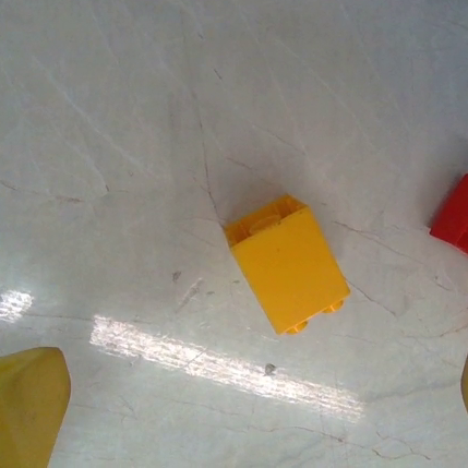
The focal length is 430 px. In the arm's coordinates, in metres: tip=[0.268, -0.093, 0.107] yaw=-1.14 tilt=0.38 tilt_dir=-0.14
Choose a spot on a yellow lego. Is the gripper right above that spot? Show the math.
Yellow lego: pixel (288, 263)
Going straight down, the gripper lands at: (218, 263)
Error right in the image ≈ 0.021 m
Error up in the image ≈ 0.007 m
Image right, in the arm's axes = (cos(yaw), sin(yaw)) = (cos(-1.14), sin(-1.14)) = (0.418, -0.909)
Image up, in the arm's axes = (-sin(yaw), cos(yaw)) = (0.909, 0.418)
Move = error right × image right + error up × image up = 0.021 × (0.418, -0.909) + 0.007 × (0.909, 0.418) = (0.015, -0.016) m
New position = tip + move = (0.268, -0.093) + (0.015, -0.016) = (0.283, -0.109) m
Length of the move = √(0.015² + (-0.016)²) = 0.022 m
Lined up (within 0.02 m)? 0.022 ≥ 0.02, so no
